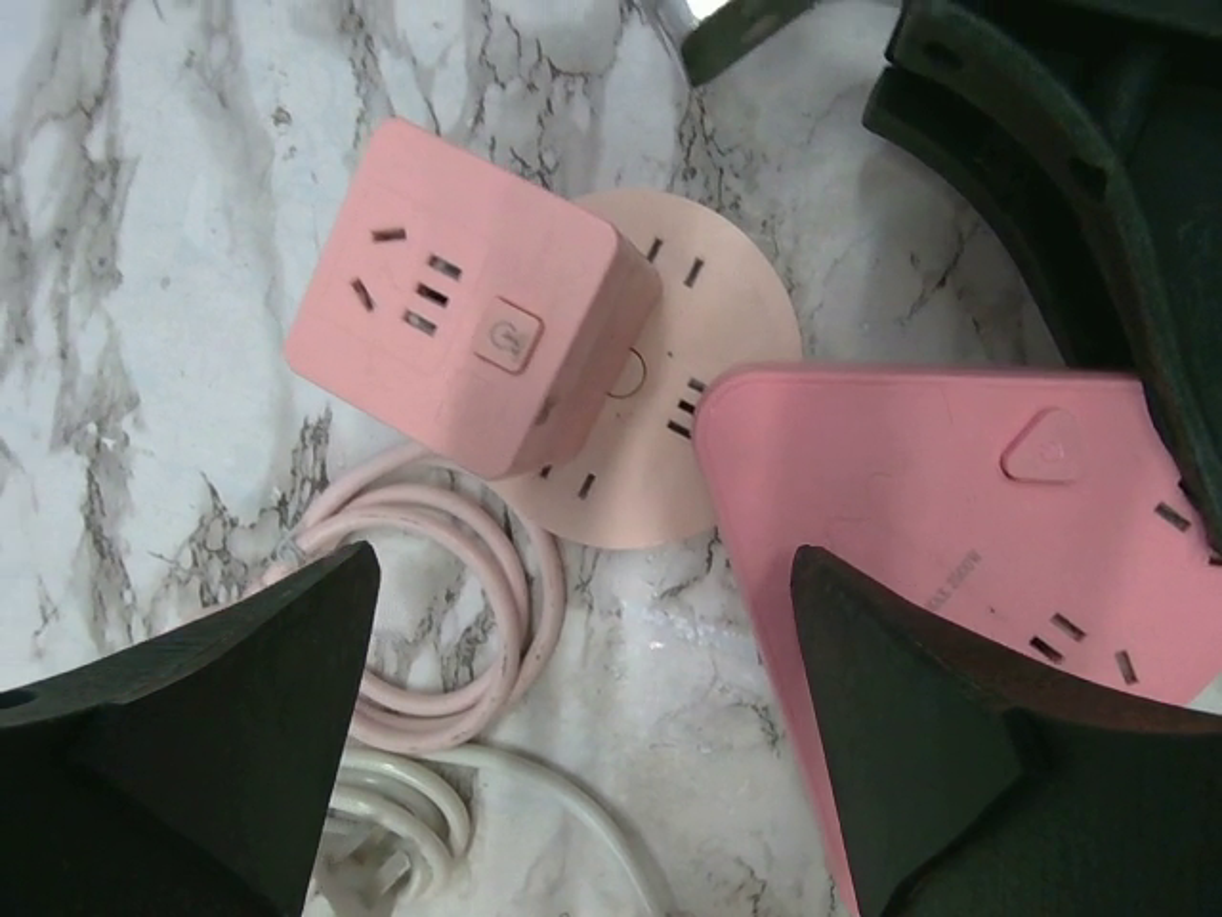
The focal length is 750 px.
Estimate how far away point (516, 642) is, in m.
0.245
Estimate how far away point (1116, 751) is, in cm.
5.3
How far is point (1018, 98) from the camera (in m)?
0.125
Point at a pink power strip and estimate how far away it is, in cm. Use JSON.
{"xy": [1016, 501], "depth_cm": 14.9}
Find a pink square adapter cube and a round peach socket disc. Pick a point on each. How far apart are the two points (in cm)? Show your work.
Pink square adapter cube: pixel (478, 306), depth ≈ 15.7 cm
Round peach socket disc: pixel (634, 491), depth ≈ 21.3 cm
Gap across the image ≈ 5.3 cm
Depth gap = 21.3 - 15.7 = 5.6 cm
Total distance = √(gap across the image² + depth gap²) = √(5.3² + 5.6²) = 7.7 cm
